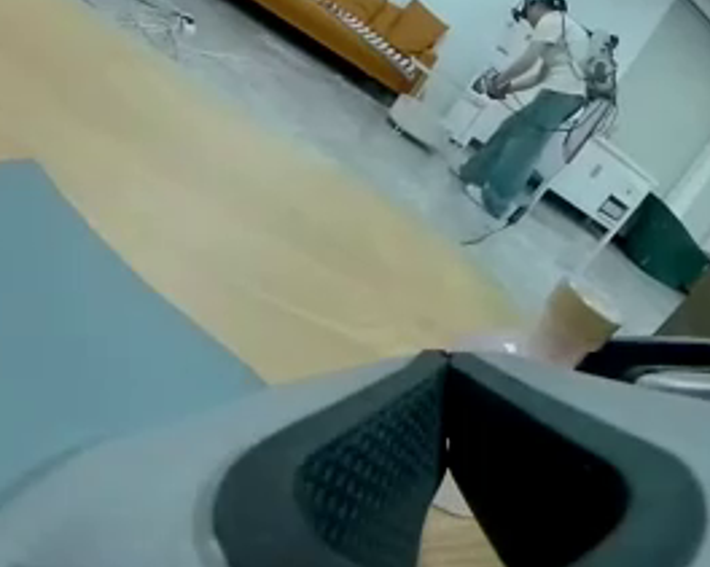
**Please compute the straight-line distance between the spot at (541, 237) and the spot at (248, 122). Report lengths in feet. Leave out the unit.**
8.0

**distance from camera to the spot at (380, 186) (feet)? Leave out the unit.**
5.4

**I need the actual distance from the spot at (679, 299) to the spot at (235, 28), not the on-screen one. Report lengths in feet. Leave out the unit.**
14.9

